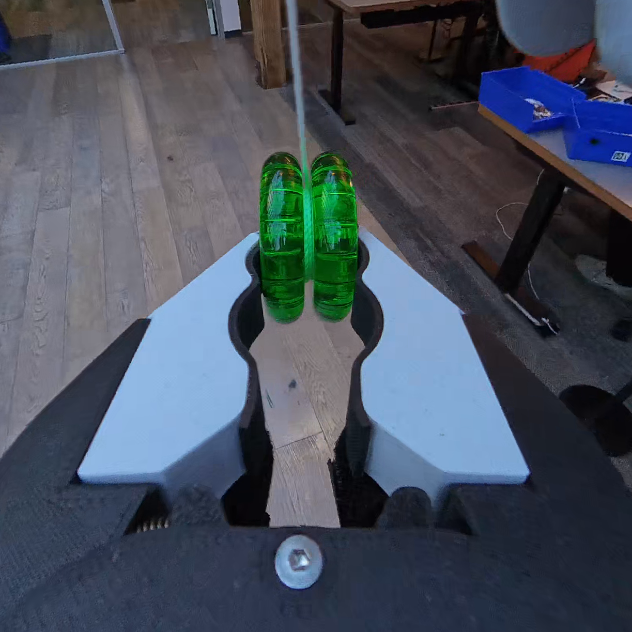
How far away does the translucent green yoyo at (282, 205) sit from the point where this was shot? No need to be exact. Approximately 11 cm
How far is pixel (140, 55) from where the picture was taken? No need to be exact. Approximately 360 cm
Tell which is farther away: pixel (510, 479) or pixel (79, 336). Pixel (79, 336)
which of pixel (370, 307) and pixel (321, 496) does the camera see from farther away Pixel (321, 496)
Find the real distance, not the image one, between the translucent green yoyo at (282, 205) and pixel (510, 479). No need to be exact. Approximately 8 cm
